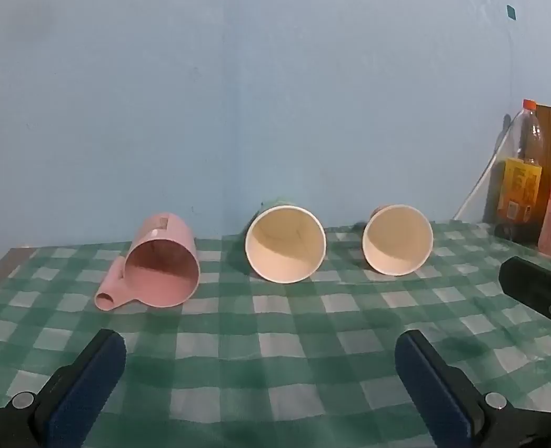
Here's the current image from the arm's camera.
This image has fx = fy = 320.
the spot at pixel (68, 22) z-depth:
12.2 inches.
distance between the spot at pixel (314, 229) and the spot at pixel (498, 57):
20.9 inches.
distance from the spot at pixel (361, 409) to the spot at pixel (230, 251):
10.7 inches.
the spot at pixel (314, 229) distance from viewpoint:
13.9 inches.
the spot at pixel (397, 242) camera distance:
16.0 inches.
